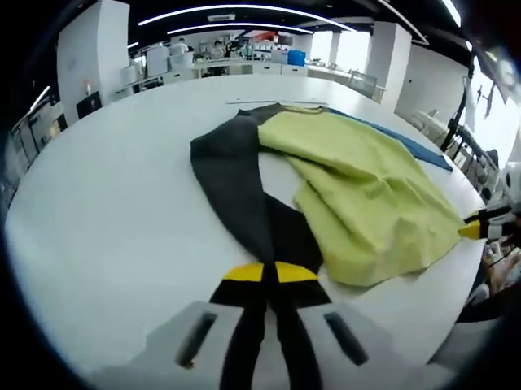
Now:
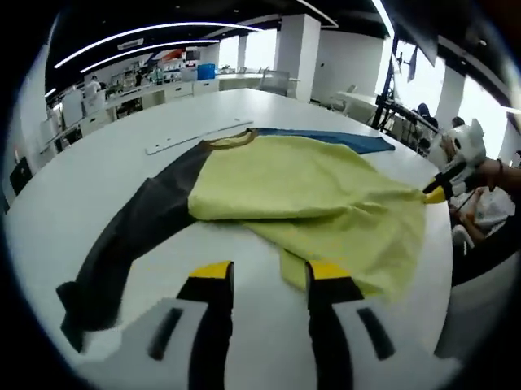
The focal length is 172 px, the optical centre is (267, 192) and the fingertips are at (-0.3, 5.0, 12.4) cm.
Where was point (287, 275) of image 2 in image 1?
[297, 198]
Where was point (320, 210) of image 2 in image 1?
[352, 169]
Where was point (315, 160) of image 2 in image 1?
[369, 143]
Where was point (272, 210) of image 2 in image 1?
[314, 154]
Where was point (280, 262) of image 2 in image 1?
[297, 188]
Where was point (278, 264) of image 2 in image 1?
[295, 188]
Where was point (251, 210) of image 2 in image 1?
[296, 148]
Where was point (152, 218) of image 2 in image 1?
[230, 133]
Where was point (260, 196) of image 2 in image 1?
[309, 145]
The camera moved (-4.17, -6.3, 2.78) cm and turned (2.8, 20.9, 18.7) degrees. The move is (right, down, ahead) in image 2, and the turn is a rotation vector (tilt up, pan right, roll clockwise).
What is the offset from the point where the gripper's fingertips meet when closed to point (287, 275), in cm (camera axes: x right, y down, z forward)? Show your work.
In image 1: (297, 198)
Lens distortion: too large to triangulate
Depth by eye ≈ 14.2 cm
Right of the camera ≈ 1.8 cm
Down from the camera ≈ 7.5 cm
From the fingertips = (right, down, depth) − fingertips = (1.8, 7.5, 14.2) − (-0.3, 5.0, 12.4) = (2.1, 2.5, 1.8) cm
Is that point where the fingertips would close? no
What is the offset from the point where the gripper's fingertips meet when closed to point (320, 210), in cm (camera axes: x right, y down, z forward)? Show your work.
In image 1: (352, 169)
Lens distortion: too large to triangulate
Depth by eye ≈ 19.0 cm
Right of the camera ≈ 6.0 cm
Down from the camera ≈ 2.2 cm
From the fingertips = (right, down, depth) − fingertips = (6.0, 2.2, 19.0) − (-0.3, 5.0, 12.4) = (6.3, -2.8, 6.6) cm
Is that point where the fingertips would close? no
